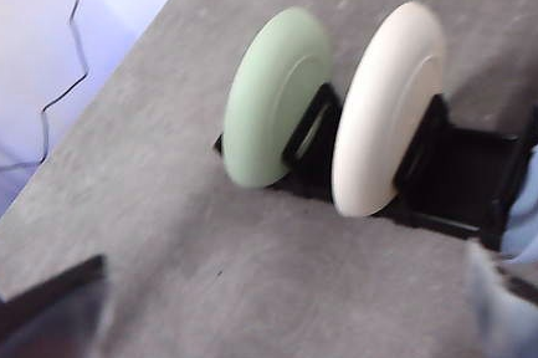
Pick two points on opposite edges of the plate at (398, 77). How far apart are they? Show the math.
Physical span ~ 18.7 cm
Edge pixels: (340, 212), (429, 10)
Span in pixels = sqrt((429 - 340)**2 + (212 - 10)**2) = 221 px
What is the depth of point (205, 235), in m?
0.682
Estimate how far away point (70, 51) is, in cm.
132.6
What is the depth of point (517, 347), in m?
0.098
